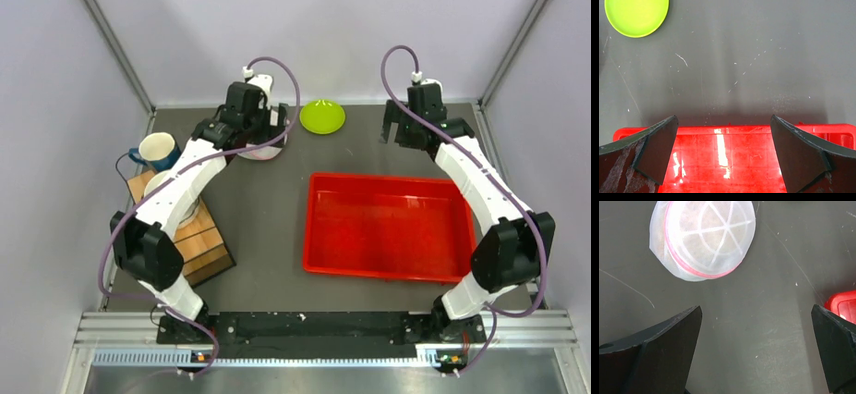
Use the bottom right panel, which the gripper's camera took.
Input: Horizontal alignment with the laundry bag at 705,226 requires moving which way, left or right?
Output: left
